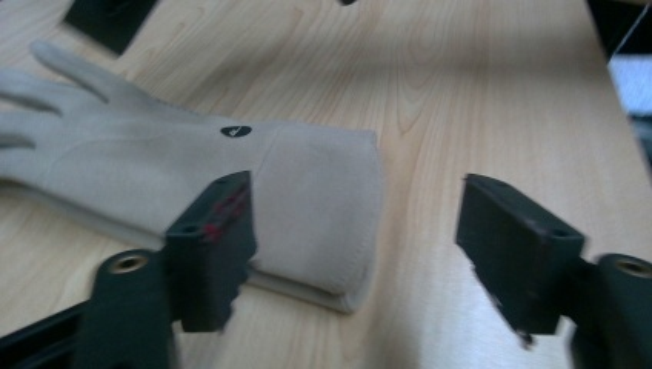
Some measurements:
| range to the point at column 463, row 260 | 14.7cm. |
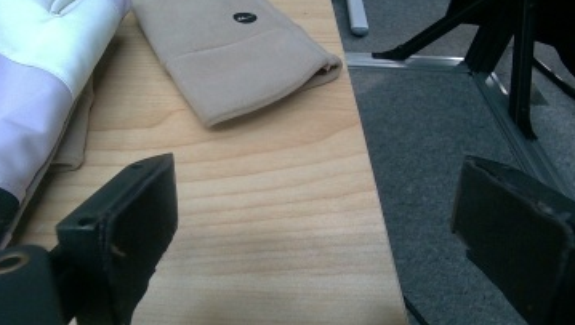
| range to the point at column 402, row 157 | 105.8cm. |
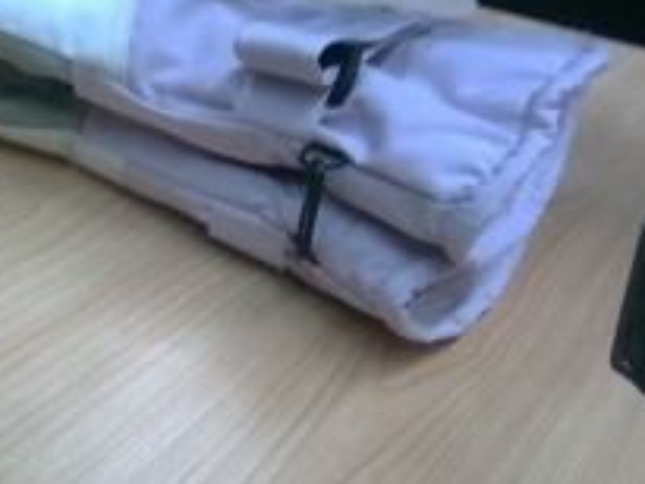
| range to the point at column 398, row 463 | 16.4cm. |
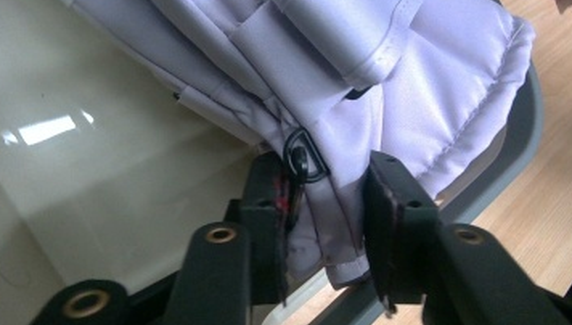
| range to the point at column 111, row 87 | 16.0cm. |
